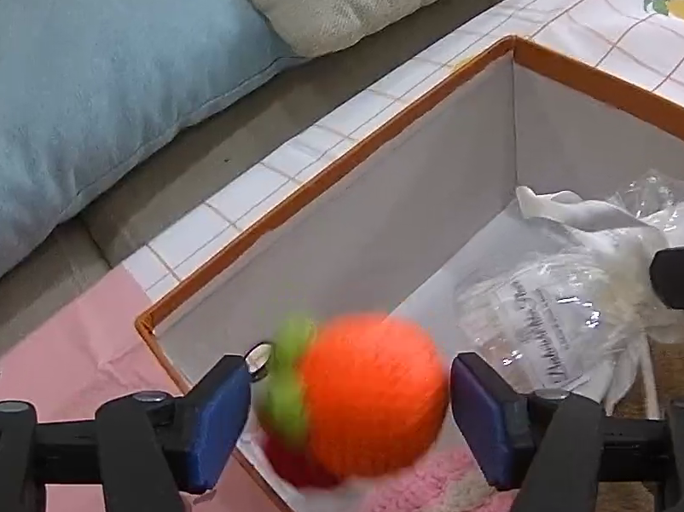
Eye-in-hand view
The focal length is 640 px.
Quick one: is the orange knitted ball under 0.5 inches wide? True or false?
false
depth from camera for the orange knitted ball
5.0 inches
